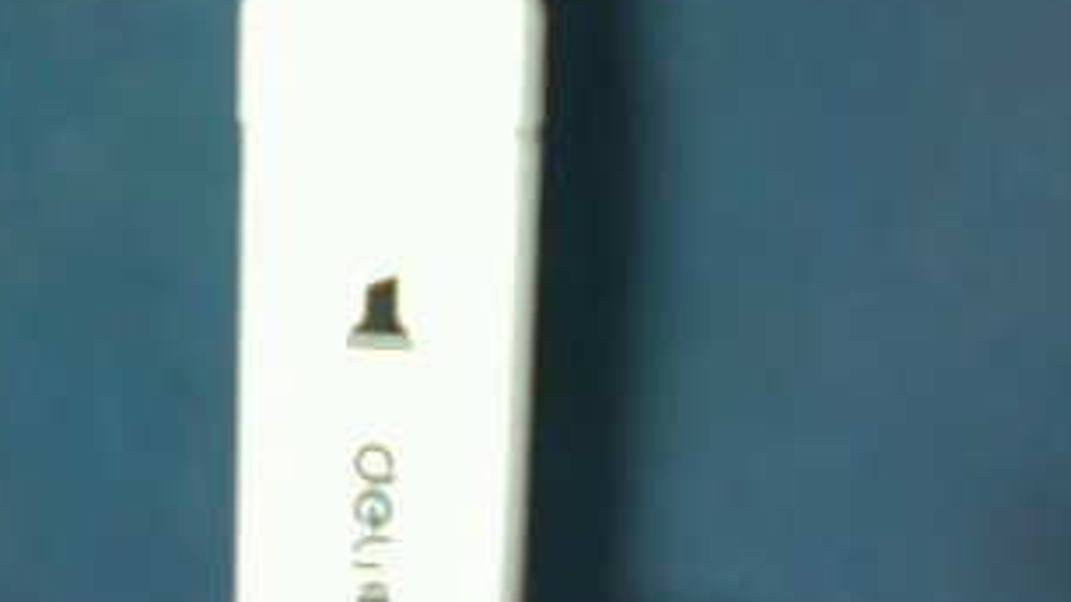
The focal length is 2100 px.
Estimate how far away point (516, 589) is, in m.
0.108
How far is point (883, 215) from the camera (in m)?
0.120
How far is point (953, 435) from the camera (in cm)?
12.2
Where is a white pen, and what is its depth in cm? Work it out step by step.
Location: (386, 99)
Edge pixels: (242, 254), (532, 256)
Span in the image = sqrt((532 - 242)^2 + (256 - 254)^2) = 290 px
Real span ≈ 1.5 cm
Depth = focal length * real span / span in the image = 2100 * 1.5 / 290 = 10.9 cm
